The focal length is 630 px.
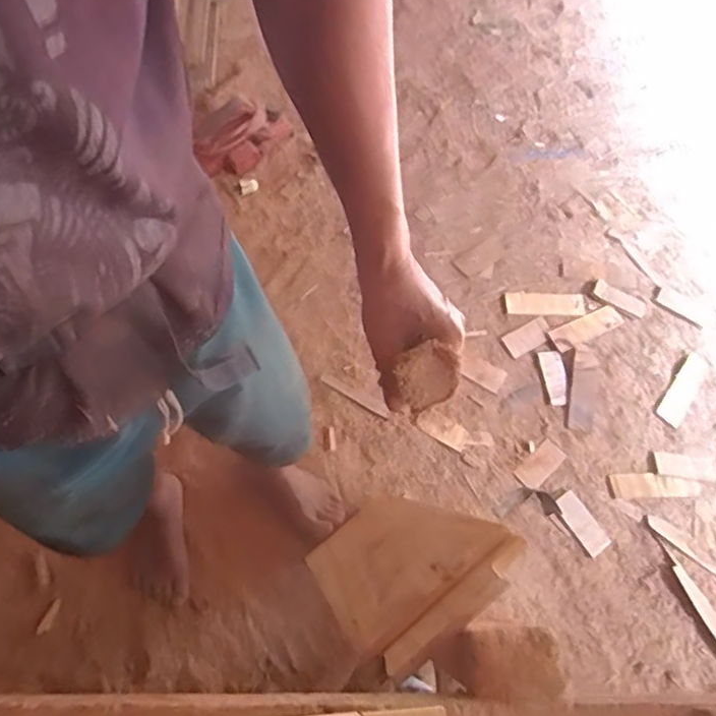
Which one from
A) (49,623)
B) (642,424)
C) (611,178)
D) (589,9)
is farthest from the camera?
(589,9)

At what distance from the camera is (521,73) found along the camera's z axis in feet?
5.630

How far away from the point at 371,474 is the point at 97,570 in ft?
1.737

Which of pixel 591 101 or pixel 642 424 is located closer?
pixel 642 424

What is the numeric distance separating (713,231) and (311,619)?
1.294m

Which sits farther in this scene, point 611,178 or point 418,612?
point 611,178

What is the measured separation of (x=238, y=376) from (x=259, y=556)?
2.195 feet

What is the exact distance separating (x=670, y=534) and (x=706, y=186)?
3.019 ft

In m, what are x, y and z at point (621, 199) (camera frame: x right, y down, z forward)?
(0.639, -0.382, 1.553)

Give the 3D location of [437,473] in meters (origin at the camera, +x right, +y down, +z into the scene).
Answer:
(0.155, 0.226, 1.224)

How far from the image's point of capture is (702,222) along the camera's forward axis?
5.136 feet

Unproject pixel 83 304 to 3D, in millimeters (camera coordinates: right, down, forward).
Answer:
(-119, -23, 272)

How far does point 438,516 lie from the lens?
783mm

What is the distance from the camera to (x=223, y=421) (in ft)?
2.327

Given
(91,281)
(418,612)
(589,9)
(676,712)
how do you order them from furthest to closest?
(589,9) > (418,612) > (676,712) > (91,281)

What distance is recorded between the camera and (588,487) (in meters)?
1.243

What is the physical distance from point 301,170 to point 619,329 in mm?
809

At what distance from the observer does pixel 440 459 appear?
1.233 m

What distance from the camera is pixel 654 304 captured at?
142.4 centimetres

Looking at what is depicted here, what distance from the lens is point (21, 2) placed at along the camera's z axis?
0.596ft

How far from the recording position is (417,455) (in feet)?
4.080

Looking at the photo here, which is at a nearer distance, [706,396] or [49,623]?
[49,623]

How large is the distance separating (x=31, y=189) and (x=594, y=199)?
4.968ft
